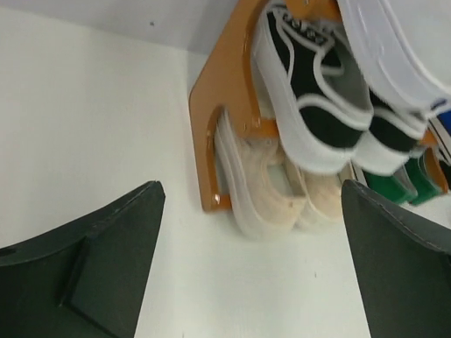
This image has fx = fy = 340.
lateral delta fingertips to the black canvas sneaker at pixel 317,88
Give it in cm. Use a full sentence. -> Centering the tool tip on the black canvas sneaker at pixel 317,88 calls for a sideways translation of 6.1 cm right.
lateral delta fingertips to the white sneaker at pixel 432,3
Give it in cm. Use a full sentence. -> Centering the tool tip on the white sneaker at pixel 432,3 calls for a sideways translation of 11.2 cm right.
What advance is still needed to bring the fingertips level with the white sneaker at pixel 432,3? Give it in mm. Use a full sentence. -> To be level with the white sneaker at pixel 432,3, the gripper must still advance 124 mm.
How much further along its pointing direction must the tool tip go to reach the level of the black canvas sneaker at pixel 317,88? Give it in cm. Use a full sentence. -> In the pointing direction, the distance still to close between the jaws and the black canvas sneaker at pixel 317,88 is 16.4 cm.
